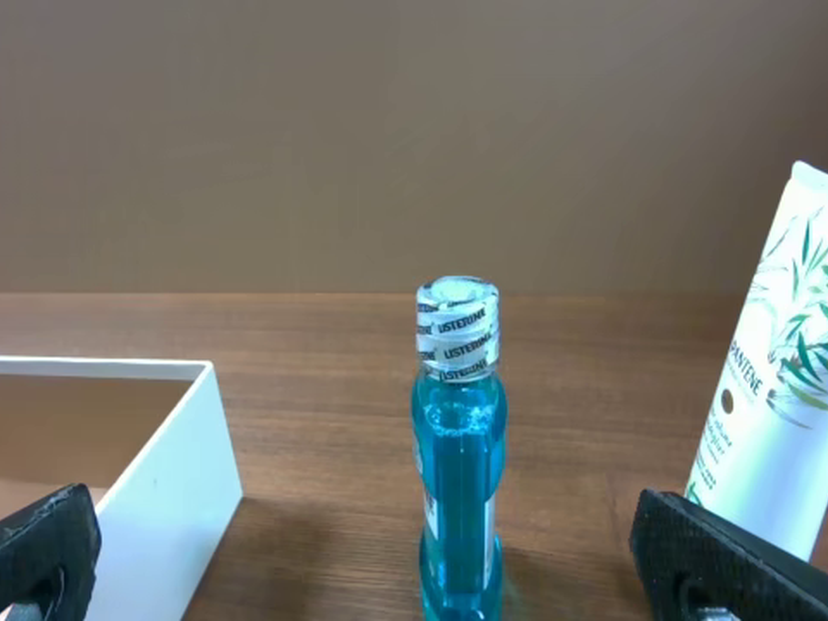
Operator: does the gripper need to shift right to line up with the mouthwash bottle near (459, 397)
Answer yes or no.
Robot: Yes.
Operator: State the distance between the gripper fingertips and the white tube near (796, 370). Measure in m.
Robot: The fingertips are 0.159 metres from the white tube near (796, 370).
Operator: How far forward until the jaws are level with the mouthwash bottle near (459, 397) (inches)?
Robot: Close to 3.7 inches.
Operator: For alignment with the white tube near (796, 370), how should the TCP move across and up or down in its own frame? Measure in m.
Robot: The sideways and vertical offset from the gripper's axis to the white tube near (796, 370) is 0.134 metres to the right and 0.021 metres down.
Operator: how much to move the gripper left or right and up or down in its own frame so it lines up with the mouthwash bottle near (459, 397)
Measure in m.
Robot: The alignment correction needed for the mouthwash bottle near (459, 397) in the gripper's frame is 0.027 metres to the right and 0.038 metres down.
